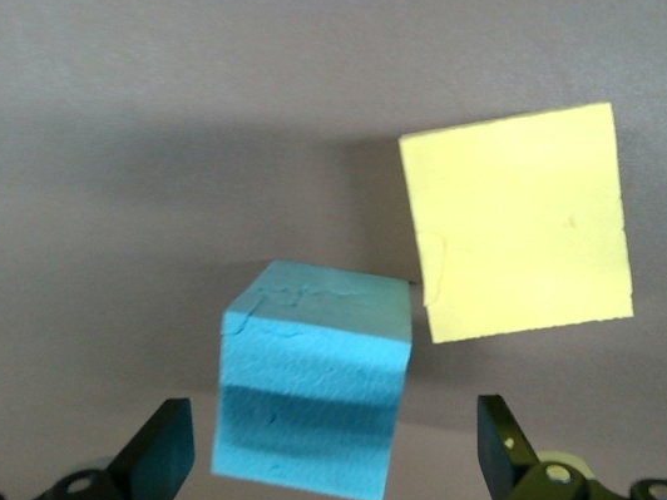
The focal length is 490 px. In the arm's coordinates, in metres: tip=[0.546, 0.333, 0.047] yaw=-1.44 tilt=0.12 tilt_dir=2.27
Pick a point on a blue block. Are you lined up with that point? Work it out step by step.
Blue block: pixel (315, 381)
Spot straight below the gripper: (335, 402)
Gap right in the image ≈ -0.004 m
Gap up in the image ≈ 0.013 m
Image right, in the arm's axes = (cos(yaw), sin(yaw)) = (cos(-1.44), sin(-1.44)) = (0.130, -0.991)
Image up, in the arm's axes = (-sin(yaw), cos(yaw)) = (0.991, 0.130)
Move = gap right · image right + gap up · image up = -0.004 · (0.130, -0.991) + 0.013 · (0.991, 0.130) = (0.012, 0.006) m
New position = tip + move = (0.546, 0.333) + (0.012, 0.006) = (0.558, 0.339) m
Length of the move = √(0.012² + 0.006²) = 0.013 m
Lined up (within 0.02 m)? 0.013 < 0.02, so yes
